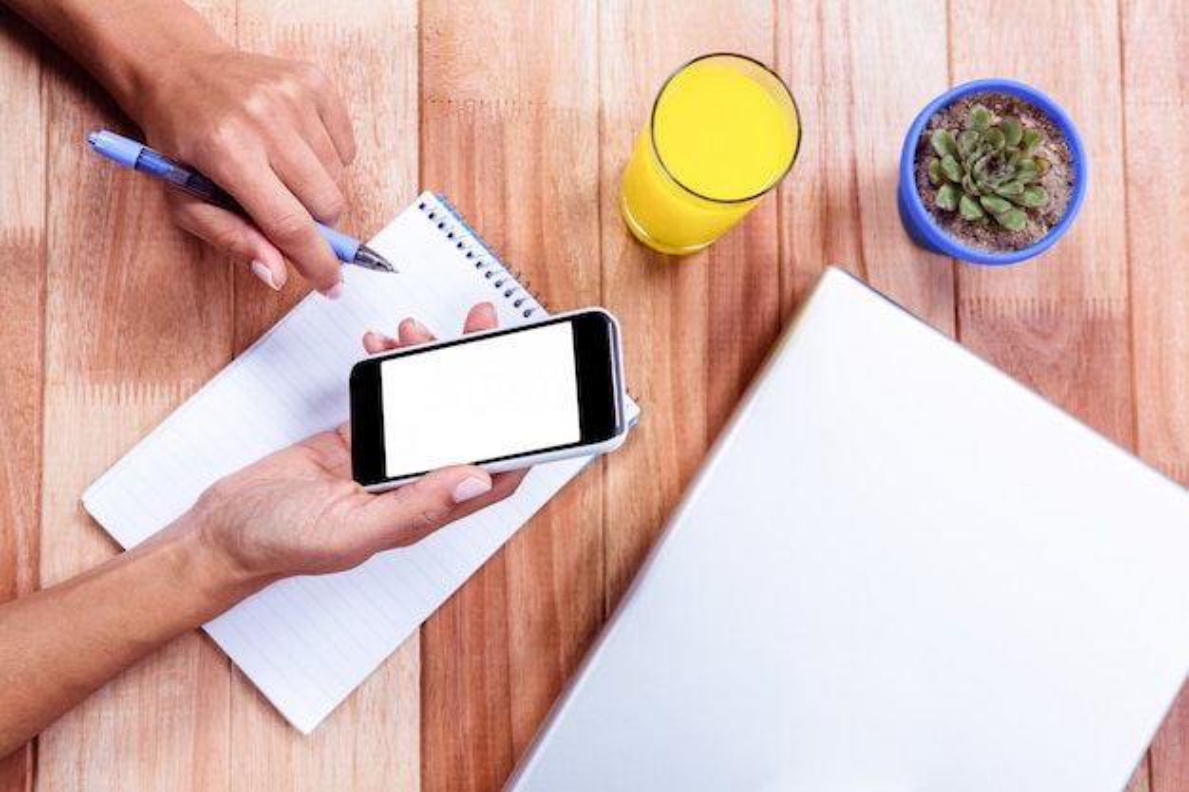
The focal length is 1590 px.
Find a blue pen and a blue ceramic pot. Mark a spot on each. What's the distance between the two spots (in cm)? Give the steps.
Blue pen: pixel (213, 192), depth ≈ 65.5 cm
Blue ceramic pot: pixel (922, 217), depth ≈ 69.2 cm
Gap across the image ≈ 30.0 cm
Depth gap = 69.2 - 65.5 = 3.7 cm
Total distance = sqrt(gap across the image^2 + depth gap^2) = sqrt(30.0^2 + 3.7^2) = 30.2 cm
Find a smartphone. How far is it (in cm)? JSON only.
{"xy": [489, 399], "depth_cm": 62.3}
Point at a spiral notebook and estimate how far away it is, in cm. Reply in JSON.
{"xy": [304, 405], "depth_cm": 70.3}
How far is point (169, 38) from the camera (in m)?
0.673
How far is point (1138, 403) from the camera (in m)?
0.736
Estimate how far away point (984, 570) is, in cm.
63.3
